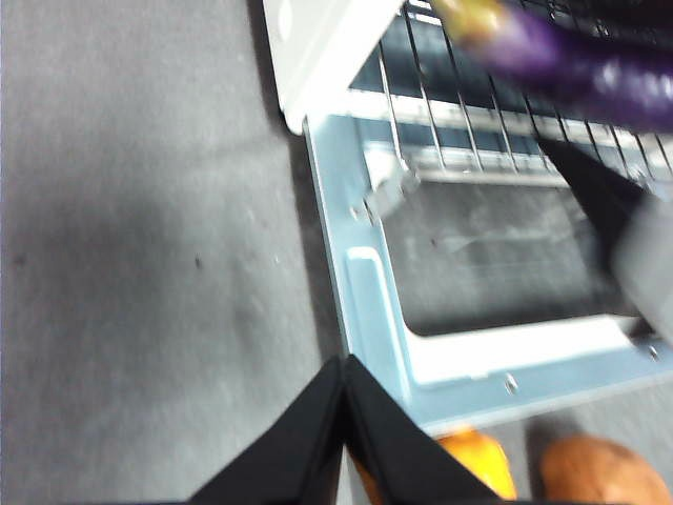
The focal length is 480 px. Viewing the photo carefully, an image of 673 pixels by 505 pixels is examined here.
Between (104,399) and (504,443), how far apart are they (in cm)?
21.5

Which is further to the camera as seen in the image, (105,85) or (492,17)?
(105,85)

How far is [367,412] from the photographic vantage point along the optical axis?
89 millimetres

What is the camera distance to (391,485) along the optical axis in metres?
0.068

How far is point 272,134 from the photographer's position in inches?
11.34

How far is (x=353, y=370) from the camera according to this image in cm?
10.9

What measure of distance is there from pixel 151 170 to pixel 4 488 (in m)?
0.151

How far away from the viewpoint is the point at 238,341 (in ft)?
0.773

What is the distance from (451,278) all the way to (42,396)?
0.740 ft

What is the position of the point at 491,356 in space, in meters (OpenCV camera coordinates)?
(0.074, 0.052, 0.241)

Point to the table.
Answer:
(138, 263)

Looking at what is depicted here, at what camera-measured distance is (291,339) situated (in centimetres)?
24.8

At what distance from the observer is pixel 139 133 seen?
0.828ft

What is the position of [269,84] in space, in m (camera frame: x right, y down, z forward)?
(-0.047, -0.106, 0.301)

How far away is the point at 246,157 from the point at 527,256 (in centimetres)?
20.7

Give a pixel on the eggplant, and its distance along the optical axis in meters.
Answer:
(568, 59), 0.233 meters

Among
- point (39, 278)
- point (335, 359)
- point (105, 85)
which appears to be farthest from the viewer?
point (105, 85)

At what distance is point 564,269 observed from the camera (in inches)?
13.96
